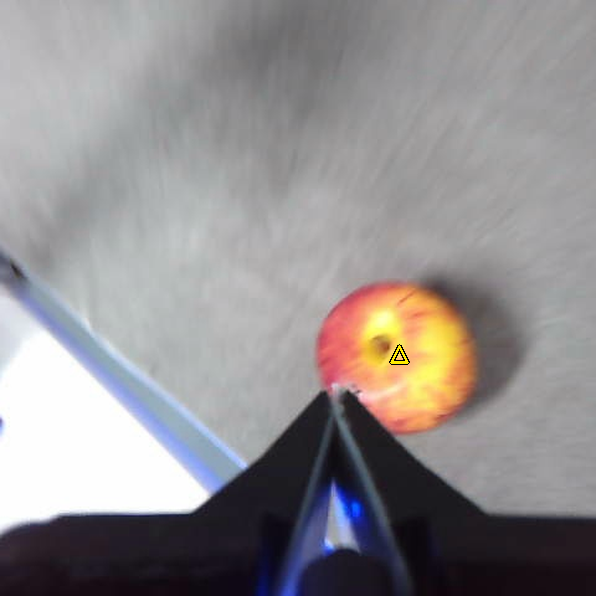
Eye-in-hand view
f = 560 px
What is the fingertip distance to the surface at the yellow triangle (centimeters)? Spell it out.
twelve centimetres

